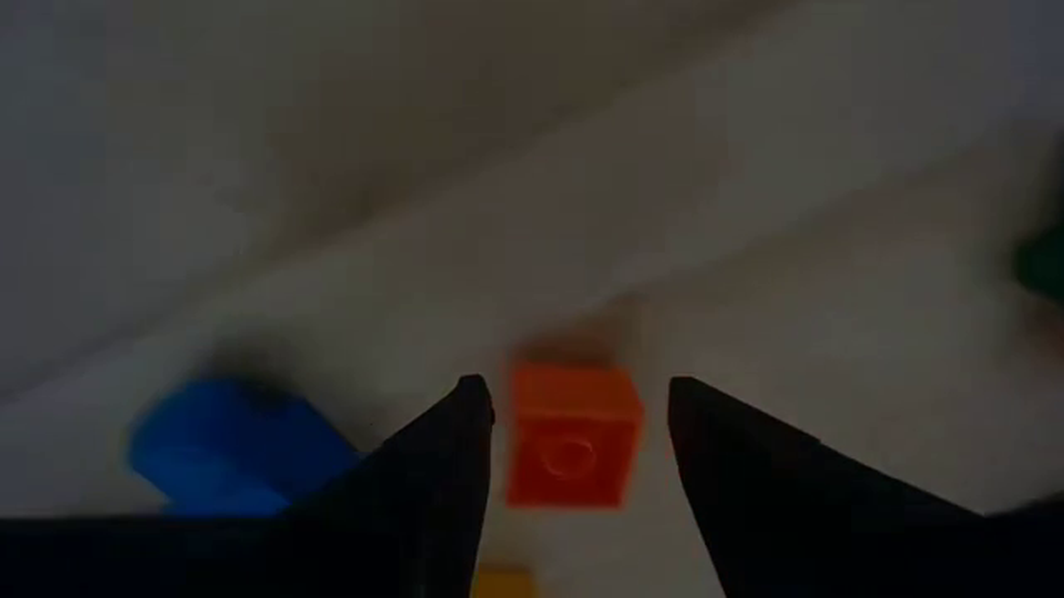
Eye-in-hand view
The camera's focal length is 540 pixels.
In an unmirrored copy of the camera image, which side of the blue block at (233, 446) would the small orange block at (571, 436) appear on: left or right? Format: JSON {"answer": "right"}
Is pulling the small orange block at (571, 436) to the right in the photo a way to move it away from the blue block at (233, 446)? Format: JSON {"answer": "yes"}
